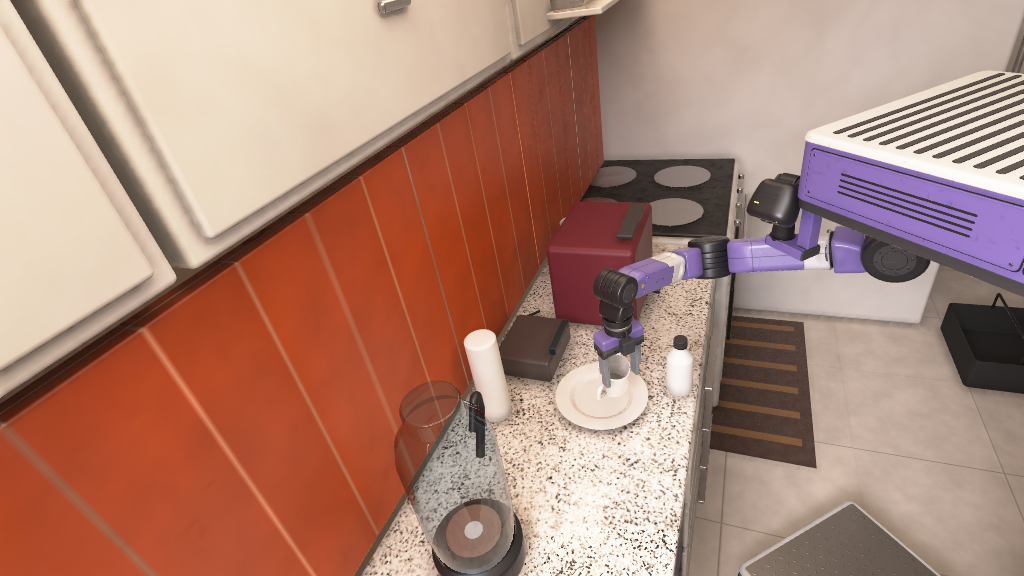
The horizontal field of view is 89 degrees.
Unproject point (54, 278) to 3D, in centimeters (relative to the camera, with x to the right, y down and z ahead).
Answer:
(-45.8, -1.0, 52.3)

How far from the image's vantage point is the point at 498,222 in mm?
1627

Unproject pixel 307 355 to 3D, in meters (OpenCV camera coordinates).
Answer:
(-0.363, 0.120, 0.927)

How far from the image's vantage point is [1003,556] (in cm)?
180.2

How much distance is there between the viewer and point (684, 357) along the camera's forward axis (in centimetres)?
138.0

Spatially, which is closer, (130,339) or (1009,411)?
(130,339)

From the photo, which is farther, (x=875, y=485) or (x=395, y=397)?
(x=875, y=485)

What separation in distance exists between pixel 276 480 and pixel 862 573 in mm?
1789

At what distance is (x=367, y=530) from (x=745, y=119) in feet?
7.861

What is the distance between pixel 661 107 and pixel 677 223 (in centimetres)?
79.4

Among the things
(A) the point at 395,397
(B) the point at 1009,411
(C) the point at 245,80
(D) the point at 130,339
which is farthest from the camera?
(B) the point at 1009,411

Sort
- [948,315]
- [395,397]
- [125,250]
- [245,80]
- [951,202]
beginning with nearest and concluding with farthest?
1. [125,250]
2. [245,80]
3. [951,202]
4. [395,397]
5. [948,315]

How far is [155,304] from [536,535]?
0.892 meters

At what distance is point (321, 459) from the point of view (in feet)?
3.220

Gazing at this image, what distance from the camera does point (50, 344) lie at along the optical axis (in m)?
0.540

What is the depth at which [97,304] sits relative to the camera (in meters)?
0.561

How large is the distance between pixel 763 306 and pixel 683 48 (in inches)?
59.64

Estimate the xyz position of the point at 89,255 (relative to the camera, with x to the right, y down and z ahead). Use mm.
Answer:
(-444, -34, 550)

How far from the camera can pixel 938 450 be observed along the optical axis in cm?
216.4

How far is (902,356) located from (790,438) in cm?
84.5

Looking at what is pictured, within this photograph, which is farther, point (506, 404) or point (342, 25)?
point (506, 404)

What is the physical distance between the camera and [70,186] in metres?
0.529

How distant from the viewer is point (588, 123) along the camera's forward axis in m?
2.473
